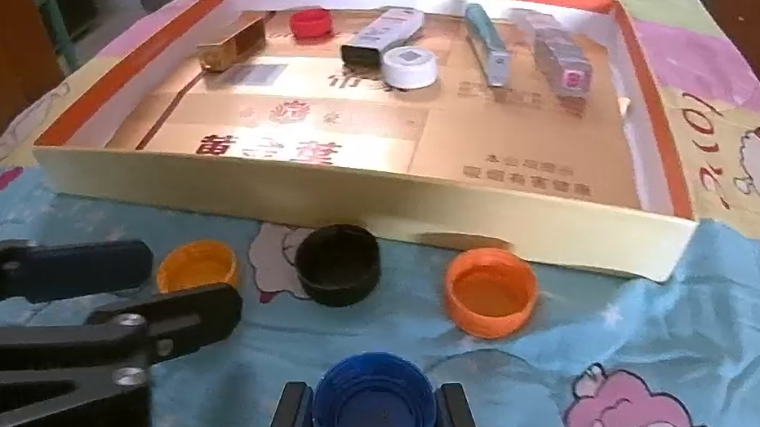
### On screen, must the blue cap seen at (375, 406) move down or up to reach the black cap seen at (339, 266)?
Up.

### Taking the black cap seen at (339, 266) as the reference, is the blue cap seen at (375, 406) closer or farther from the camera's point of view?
Closer.

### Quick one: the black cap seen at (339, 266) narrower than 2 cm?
Nope.

